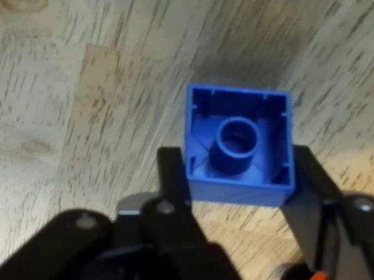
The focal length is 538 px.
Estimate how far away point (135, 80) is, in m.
0.180
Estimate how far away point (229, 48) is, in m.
0.168
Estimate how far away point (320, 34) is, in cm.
16.2
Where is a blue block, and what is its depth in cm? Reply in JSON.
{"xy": [240, 144], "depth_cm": 16.1}
